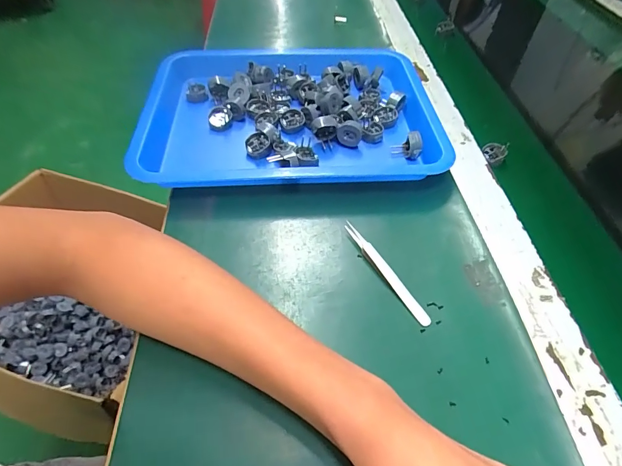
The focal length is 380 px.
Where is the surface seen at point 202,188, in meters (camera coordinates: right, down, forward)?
(-0.112, -0.047, 0.396)

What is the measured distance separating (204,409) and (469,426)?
17.7 centimetres

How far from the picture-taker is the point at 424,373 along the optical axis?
276 millimetres

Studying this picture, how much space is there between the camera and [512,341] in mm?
285

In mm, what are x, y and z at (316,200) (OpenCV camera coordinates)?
(6, -34, 393)

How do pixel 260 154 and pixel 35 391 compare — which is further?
pixel 35 391

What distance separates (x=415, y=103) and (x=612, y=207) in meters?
1.013

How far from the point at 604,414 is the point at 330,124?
1.138 ft

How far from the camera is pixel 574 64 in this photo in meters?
1.119

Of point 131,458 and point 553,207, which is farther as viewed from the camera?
point 553,207

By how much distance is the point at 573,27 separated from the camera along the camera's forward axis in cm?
101.9

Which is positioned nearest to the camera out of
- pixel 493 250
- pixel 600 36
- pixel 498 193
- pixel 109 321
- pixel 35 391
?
pixel 493 250

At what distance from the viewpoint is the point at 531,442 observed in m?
0.248

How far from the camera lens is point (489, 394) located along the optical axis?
26.6 centimetres

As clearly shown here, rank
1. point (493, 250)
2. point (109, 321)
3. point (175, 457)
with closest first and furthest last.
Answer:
point (175, 457) < point (493, 250) < point (109, 321)

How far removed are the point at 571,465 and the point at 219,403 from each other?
227 mm

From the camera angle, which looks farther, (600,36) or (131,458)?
(600,36)

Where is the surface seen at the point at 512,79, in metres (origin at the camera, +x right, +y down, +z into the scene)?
(0.610, -0.467, 1.156)

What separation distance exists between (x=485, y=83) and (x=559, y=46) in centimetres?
61.7

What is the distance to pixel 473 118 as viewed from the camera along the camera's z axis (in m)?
0.720

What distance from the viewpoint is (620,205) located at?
1.133 meters

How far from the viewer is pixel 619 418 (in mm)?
258

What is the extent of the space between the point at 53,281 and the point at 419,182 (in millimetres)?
333
